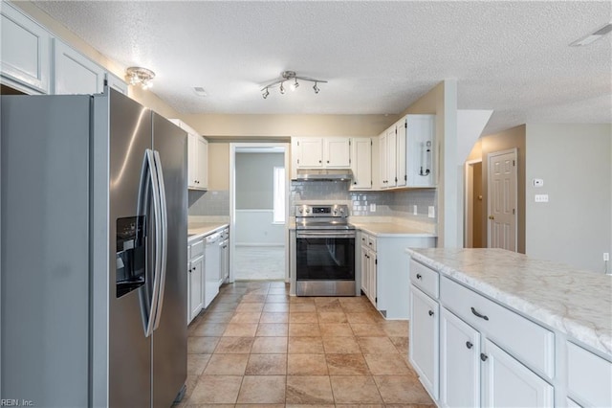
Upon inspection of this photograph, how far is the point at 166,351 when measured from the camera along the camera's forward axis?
170cm

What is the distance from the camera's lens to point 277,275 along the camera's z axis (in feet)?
17.0

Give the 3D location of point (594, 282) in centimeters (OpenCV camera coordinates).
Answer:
(118, 32, 127)

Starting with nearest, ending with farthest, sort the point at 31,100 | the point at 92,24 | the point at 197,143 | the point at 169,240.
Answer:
the point at 31,100 → the point at 169,240 → the point at 92,24 → the point at 197,143

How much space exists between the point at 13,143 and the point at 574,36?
3.37 meters

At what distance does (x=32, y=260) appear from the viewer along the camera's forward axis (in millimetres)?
1211

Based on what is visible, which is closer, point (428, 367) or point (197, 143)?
point (428, 367)

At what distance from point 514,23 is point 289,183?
10.3ft

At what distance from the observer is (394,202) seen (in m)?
4.57

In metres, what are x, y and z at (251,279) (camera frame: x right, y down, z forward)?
(-0.88, 1.20, 4.96)

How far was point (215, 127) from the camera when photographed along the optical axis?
437cm

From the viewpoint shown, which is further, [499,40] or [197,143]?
[197,143]

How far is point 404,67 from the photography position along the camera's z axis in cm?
277

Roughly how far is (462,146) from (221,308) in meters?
3.97

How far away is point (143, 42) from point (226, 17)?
2.53ft

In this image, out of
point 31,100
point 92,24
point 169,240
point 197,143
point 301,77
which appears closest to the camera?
point 31,100

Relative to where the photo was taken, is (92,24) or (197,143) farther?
(197,143)

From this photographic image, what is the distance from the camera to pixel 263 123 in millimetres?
4352

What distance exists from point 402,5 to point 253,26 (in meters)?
0.95

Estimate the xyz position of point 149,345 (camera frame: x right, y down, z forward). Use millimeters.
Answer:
(-759, 685, 1510)

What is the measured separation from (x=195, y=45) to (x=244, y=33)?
45 centimetres

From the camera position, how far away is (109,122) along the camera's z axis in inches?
48.0

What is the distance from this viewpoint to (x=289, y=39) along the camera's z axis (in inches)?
89.1
